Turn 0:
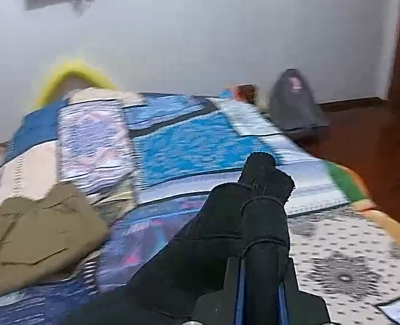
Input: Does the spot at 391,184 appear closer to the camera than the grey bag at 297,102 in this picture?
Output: yes
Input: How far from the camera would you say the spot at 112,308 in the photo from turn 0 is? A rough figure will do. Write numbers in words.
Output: seventeen centimetres
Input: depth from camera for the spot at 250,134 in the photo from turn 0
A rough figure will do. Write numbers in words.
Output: sixty-eight centimetres
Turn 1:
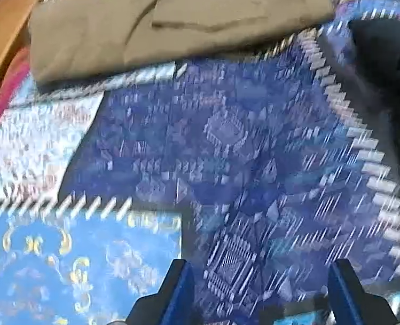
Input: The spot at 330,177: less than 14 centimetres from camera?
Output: no
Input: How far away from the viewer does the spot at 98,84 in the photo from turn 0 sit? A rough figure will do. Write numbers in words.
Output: one hundred fifty-six centimetres
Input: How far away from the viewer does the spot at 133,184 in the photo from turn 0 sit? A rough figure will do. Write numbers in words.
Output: fifty-five centimetres
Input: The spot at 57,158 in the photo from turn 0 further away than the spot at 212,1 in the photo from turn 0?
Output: no
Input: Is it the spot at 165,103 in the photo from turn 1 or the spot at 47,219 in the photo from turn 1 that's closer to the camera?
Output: the spot at 47,219 in the photo from turn 1
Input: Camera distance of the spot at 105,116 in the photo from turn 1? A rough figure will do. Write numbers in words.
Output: twenty-seven centimetres
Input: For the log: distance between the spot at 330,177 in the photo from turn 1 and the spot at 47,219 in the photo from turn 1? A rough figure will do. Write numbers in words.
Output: eighteen centimetres
